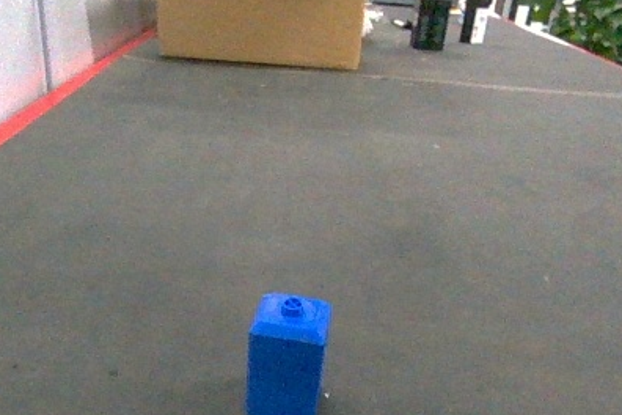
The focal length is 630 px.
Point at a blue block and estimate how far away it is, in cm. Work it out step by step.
Location: (288, 360)
Opposite edges: (247, 355), (324, 366)
Span in the image = sqrt((324 - 247)^2 + (366 - 355)^2) = 78 px
True span: about 4.8 cm
Distance from the camera = focal length * true span / span in the image = 630 * 4.8 / 78 = 38.8 cm
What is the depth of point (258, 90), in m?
1.224
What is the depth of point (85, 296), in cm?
53.9
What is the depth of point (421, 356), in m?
0.481
